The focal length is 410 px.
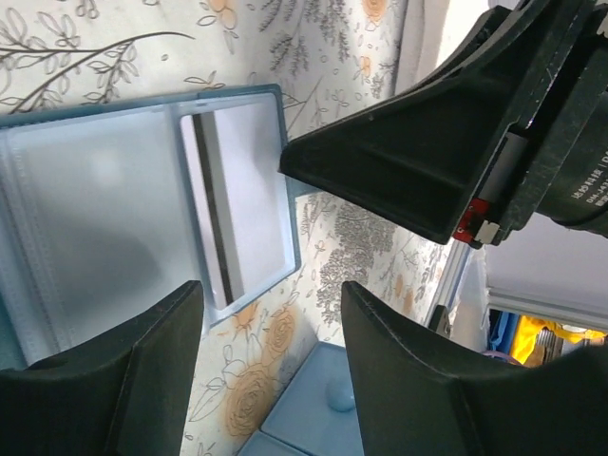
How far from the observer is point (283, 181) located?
0.720 ft

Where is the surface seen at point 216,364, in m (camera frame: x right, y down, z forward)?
(-0.044, 0.068, 0.200)

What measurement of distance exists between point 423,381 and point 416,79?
29.8 cm

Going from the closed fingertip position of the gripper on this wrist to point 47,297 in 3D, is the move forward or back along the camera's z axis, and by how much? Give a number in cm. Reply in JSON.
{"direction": "back", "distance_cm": 2.5}

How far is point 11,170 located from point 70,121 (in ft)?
0.079

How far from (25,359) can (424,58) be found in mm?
317

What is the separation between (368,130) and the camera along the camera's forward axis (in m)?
0.175

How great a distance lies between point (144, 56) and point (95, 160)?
0.046 meters

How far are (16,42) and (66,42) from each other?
0.015 metres

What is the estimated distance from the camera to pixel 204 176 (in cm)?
16.9

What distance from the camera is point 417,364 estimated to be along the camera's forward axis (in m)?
0.073

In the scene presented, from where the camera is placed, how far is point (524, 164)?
0.535 ft

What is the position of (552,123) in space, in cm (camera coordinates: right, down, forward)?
(9.1, -3.8, 15.4)

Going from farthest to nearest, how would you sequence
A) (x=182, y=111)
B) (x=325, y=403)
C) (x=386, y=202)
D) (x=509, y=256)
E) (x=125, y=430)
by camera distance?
(x=509, y=256) > (x=325, y=403) > (x=386, y=202) > (x=182, y=111) > (x=125, y=430)

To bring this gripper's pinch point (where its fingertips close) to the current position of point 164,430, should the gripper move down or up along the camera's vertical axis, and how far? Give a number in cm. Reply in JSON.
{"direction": "down", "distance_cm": 2.8}

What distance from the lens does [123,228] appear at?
14.4 cm

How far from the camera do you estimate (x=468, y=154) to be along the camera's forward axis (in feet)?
0.550

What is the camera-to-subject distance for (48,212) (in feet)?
0.394

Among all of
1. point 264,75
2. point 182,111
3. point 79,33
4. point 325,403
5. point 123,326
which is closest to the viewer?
point 123,326

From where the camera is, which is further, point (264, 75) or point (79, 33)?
point (264, 75)

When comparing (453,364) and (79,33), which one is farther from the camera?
(79,33)

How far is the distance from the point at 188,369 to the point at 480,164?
130 mm

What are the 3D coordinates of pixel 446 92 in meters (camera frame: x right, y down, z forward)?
(0.056, -0.054, 0.166)

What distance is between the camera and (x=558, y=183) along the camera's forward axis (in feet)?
0.562

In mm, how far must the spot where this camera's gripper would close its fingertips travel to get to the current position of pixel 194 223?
46

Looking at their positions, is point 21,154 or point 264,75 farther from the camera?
point 264,75

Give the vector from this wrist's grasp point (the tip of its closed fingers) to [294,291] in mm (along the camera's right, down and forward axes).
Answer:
(5, 18, 102)
